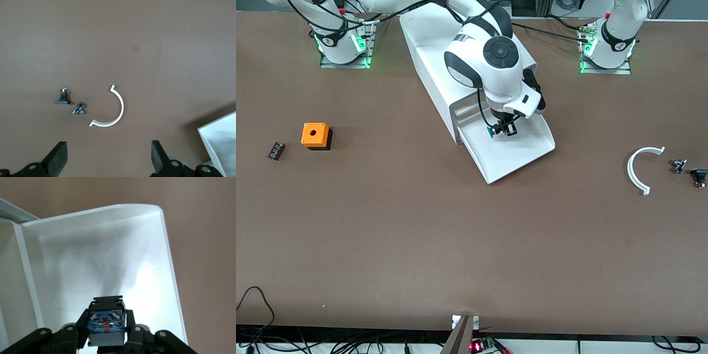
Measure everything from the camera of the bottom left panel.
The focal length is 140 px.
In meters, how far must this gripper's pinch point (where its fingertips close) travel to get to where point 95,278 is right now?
0.137

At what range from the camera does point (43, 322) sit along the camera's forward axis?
0.286 meters

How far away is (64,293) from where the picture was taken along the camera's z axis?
0.965 feet

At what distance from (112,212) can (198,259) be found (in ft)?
0.701

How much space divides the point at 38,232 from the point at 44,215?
2.66 inches

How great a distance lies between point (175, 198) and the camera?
312mm

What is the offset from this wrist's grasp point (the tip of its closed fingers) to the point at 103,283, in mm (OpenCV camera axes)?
(-21, -24, 127)

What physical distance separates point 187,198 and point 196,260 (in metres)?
0.139

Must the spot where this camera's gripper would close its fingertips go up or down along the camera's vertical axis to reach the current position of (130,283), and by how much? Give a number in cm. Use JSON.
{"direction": "up", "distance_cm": 2.4}

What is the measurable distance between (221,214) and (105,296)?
1.033 feet

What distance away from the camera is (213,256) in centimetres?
31.4

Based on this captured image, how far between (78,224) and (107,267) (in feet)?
0.341

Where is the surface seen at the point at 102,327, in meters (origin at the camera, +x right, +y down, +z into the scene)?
(-0.015, 0.058, 0.133)

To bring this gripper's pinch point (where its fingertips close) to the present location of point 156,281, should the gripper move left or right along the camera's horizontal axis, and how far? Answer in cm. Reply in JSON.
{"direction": "right", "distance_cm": 8.7}

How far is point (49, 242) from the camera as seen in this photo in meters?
0.293

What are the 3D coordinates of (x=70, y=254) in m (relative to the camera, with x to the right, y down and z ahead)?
(-0.098, -0.025, 0.293)

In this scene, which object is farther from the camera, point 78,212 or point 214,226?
point 214,226

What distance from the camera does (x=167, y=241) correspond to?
28.5cm

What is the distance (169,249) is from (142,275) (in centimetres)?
8.0

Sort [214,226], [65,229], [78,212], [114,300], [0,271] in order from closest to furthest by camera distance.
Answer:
1. [114,300]
2. [0,271]
3. [78,212]
4. [65,229]
5. [214,226]

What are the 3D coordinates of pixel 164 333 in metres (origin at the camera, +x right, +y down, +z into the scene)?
(0.034, 0.051, 0.107)

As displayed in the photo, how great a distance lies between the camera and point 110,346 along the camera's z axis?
13.7 cm

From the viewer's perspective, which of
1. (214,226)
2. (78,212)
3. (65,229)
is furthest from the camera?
(214,226)

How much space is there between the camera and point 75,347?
0.293 ft

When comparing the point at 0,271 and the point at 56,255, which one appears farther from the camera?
the point at 56,255

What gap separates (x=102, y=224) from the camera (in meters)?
0.289

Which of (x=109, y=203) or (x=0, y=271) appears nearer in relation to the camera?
(x=0, y=271)
